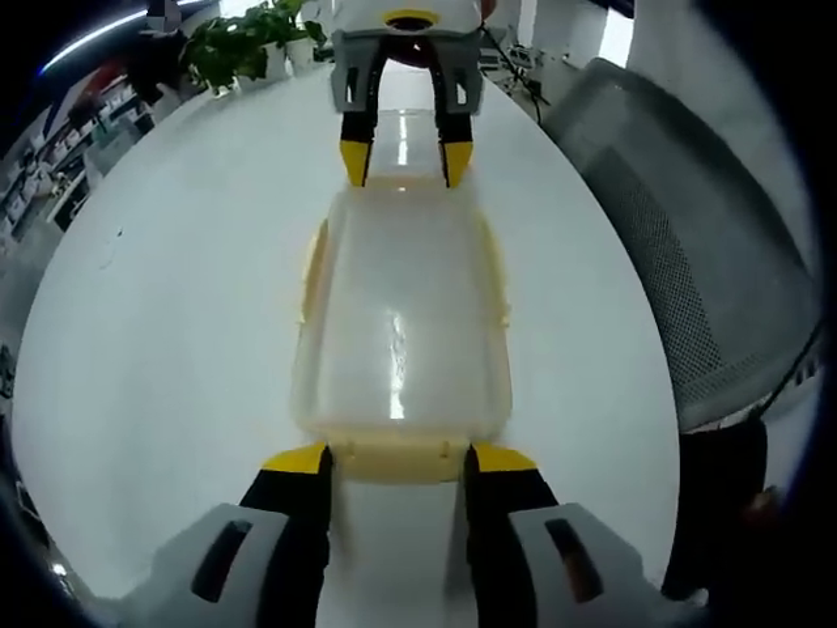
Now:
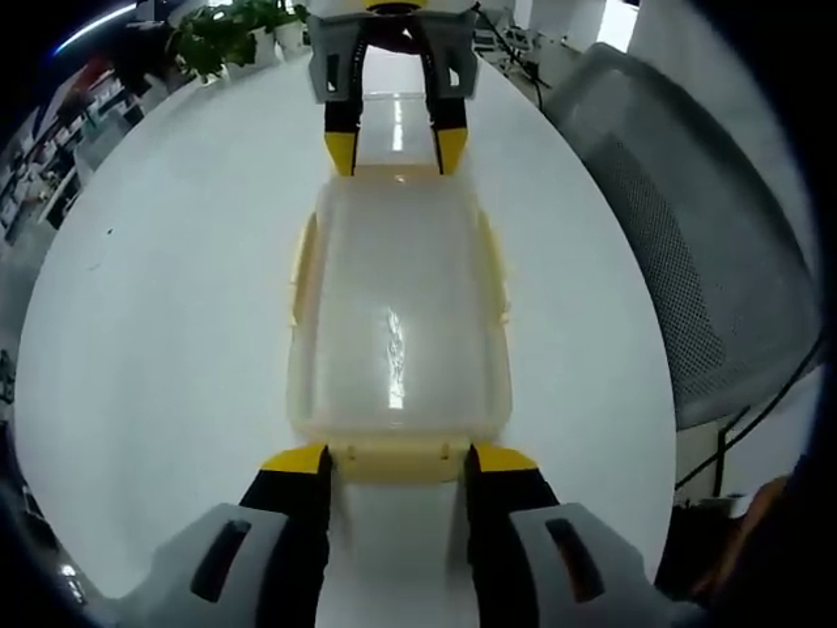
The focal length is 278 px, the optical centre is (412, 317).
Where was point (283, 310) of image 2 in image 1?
[291, 309]
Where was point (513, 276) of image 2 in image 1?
[513, 283]
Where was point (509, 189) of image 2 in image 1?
[510, 201]
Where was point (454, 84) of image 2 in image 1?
[461, 100]
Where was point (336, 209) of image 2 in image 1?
[345, 218]
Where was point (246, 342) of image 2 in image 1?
[253, 339]
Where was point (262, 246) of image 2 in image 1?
[272, 250]
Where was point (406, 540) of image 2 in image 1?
[404, 540]
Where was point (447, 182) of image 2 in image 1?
[452, 194]
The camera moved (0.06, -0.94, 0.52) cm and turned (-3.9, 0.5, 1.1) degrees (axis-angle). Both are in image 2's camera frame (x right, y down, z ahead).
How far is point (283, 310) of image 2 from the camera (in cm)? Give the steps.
Same point in image 1: (291, 309)
Lens distortion: too large to triangulate
Depth by eye: about 14.9 cm
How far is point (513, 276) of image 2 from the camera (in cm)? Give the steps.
Same point in image 1: (513, 283)
Lens distortion: small
Corrected for the turn = (513, 283) rotated by (3.9, -0.5, -1.1) degrees = (510, 262)
Disparity in y = 262 - 276 = -14 px
Pixels from centre = 262 - 317 = -55 px
Depth = (focal length * move down - pixels from centre * move ahead) / disparity = (278 * (-0.94) - (-55) * 0.52) / (-14) = (-261.32 - (-28.6)) / (-14) = -232.72 / (-14) = 16.6 cm
